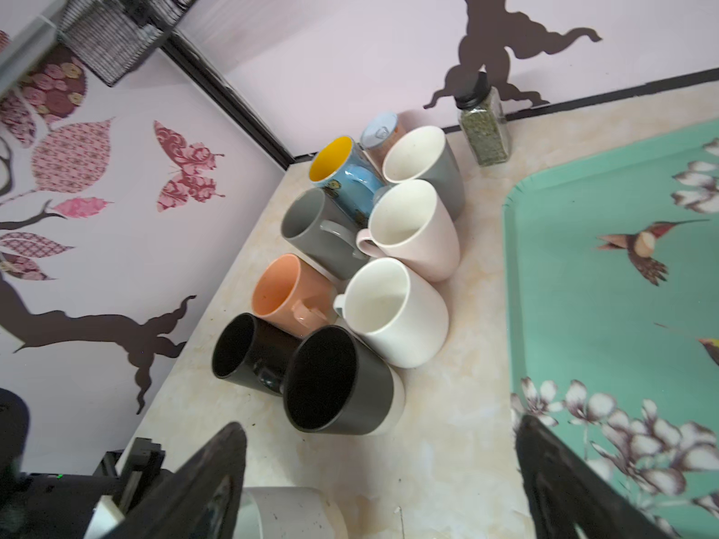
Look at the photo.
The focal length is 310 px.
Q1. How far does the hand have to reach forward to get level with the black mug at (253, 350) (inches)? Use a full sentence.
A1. Moving straight along its axis, the tool tip reaches the level of the black mug at (253, 350) after 8.7 inches.

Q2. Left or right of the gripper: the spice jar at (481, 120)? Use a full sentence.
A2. The spice jar at (481, 120) lies to the gripper's right.

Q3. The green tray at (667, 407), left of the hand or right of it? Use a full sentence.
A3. In the photo, the green tray at (667, 407) is found to the right of the gripper.

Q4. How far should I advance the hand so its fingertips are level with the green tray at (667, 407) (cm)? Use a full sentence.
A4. Projected onto the approach axis, the distance from the fingertips to the green tray at (667, 407) comes to 8.5 centimeters.

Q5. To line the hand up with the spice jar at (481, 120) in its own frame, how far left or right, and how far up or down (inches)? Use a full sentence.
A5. The in-plane displacement from the gripper axis to the spice jar at (481, 120) amounts to 5.0 inches to the right and 2.4 inches up.

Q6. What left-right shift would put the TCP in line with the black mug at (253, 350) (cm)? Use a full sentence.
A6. The lateral move that lines the hand up with the black mug at (253, 350) is 14.6 centimeters to the left.

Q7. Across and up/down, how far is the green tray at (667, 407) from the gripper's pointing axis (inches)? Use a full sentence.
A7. To line the gripper up with the green tray at (667, 407) in its own frame, it should move 8.0 inches to the right and 3.8 inches down.

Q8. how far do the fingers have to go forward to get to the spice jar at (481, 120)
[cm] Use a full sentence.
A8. The gripper's remaining advance to be level with the spice jar at (481, 120) is 33.3 centimeters.

